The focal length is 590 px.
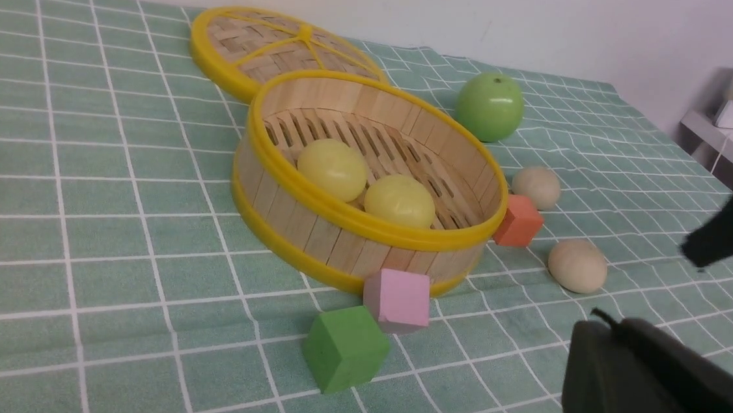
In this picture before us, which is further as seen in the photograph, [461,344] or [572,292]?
[572,292]

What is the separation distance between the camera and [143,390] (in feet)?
1.01

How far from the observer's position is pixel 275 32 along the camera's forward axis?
2.165ft

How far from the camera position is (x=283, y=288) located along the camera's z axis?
40.2cm

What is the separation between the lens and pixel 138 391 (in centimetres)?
30.8

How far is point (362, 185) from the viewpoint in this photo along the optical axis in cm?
44.8

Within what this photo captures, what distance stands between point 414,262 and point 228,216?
142 millimetres

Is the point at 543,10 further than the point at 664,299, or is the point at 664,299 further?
the point at 543,10

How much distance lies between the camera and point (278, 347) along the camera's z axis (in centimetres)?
36.2

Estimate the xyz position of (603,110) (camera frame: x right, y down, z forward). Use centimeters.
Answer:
(40.5, -16.4, 100.3)

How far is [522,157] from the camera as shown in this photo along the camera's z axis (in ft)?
2.37

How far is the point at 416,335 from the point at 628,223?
38.7 centimetres

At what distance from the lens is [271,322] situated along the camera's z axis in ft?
1.23

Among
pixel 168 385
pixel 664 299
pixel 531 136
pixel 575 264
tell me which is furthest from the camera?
pixel 531 136

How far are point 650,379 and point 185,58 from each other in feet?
1.88

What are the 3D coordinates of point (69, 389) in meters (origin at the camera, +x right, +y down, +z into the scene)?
(-0.147, 0.091, 0.295)

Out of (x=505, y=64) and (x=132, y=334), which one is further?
(x=505, y=64)

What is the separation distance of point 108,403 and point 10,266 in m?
0.10

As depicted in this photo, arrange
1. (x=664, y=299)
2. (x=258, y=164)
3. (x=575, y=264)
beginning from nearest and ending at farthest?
1. (x=258, y=164)
2. (x=575, y=264)
3. (x=664, y=299)

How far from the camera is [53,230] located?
368 millimetres

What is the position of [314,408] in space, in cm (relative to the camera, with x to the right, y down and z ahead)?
(-3.0, 11.6, 33.8)

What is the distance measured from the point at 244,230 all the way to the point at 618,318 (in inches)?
13.26

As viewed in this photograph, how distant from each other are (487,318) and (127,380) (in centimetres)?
26.2
